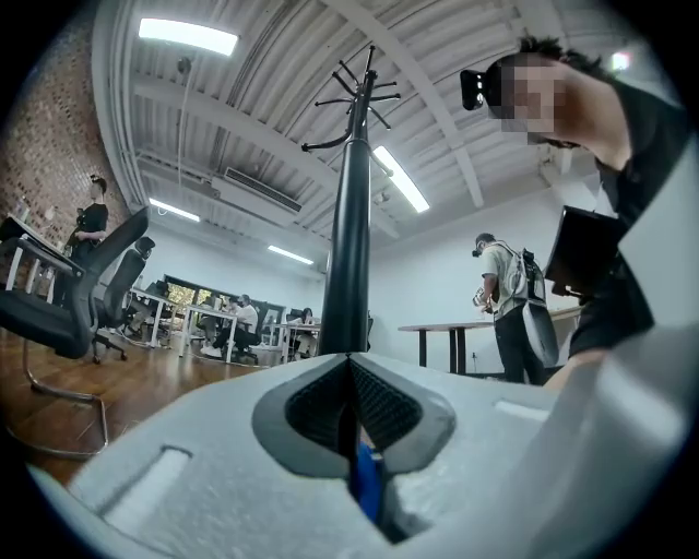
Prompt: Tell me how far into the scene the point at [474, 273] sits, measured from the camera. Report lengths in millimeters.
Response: That's 2212mm.

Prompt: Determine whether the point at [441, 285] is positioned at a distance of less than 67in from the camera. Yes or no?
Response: no

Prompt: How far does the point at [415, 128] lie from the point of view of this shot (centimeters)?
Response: Roughly 159.9cm.

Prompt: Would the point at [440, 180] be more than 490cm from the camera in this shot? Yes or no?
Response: no

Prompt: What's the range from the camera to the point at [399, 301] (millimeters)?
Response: 3108mm from the camera.

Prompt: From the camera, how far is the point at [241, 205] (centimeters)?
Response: It's roughly 266.5cm from the lens.

